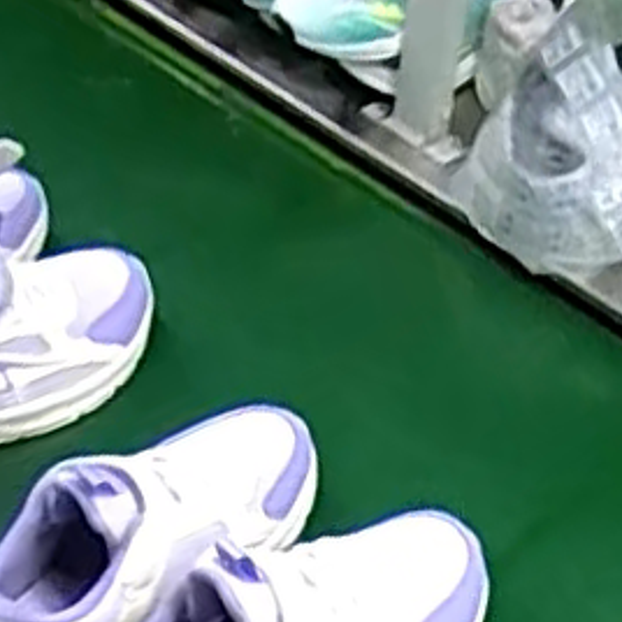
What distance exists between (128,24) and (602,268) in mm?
489

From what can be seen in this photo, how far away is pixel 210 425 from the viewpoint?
2.553 feet

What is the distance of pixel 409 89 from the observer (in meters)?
1.03

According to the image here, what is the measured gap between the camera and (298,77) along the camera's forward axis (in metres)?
1.13

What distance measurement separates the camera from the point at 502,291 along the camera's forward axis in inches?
39.08

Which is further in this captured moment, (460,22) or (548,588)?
(460,22)

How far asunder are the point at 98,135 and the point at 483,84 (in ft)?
1.16

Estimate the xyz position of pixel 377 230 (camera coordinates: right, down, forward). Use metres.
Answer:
(0.051, -0.062, 1.080)

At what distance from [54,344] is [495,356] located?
315mm

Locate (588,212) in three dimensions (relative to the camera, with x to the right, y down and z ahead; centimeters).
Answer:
(18.2, -6.5, 92.0)

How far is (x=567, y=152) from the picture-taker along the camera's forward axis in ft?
3.07

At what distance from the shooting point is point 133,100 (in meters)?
1.20

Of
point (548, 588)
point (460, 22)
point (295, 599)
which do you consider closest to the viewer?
point (295, 599)

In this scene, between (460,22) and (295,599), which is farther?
(460,22)

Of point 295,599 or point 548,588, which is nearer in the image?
point 295,599

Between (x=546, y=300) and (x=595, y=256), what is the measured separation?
2.04 inches

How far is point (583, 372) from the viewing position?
0.92 m

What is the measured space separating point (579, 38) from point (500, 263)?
0.551 feet

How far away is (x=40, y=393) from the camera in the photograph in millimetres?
826

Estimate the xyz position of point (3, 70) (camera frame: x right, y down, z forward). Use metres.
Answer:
(-0.260, -0.204, 1.160)

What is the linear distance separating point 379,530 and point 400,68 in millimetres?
419

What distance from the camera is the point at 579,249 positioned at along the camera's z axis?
0.93 metres

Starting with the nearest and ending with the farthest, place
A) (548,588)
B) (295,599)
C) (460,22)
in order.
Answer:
(295,599), (548,588), (460,22)
